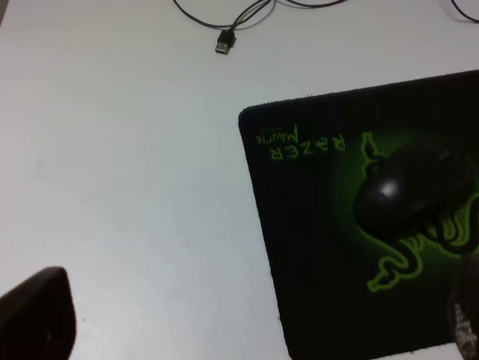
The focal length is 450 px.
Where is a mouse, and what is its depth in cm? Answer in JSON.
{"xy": [426, 179], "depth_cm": 36.3}
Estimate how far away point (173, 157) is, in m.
0.425
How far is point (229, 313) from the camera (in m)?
0.349
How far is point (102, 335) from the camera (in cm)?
10.6
